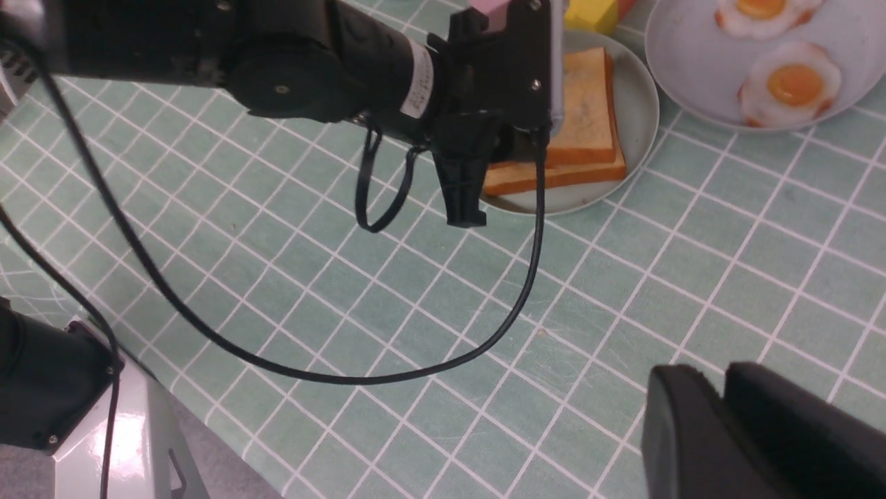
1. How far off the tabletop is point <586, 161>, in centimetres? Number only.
3.1
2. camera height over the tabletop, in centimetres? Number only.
47.5
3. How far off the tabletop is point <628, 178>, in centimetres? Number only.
2.4
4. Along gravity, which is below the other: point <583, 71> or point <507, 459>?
point <507, 459>
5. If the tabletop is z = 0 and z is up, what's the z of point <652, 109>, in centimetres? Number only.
1.6
